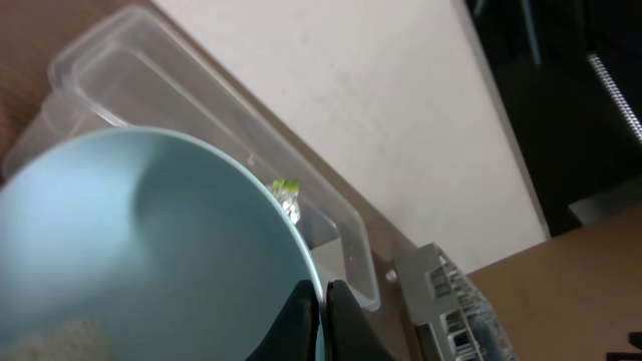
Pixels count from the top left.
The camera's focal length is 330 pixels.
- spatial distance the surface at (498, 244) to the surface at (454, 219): 26.7 cm
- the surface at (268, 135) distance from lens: 32.5 cm
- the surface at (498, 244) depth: 109.2 cm
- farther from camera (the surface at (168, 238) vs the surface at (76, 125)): The surface at (76, 125)
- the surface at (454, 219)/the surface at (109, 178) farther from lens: The surface at (454, 219)
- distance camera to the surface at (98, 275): 12.5 cm
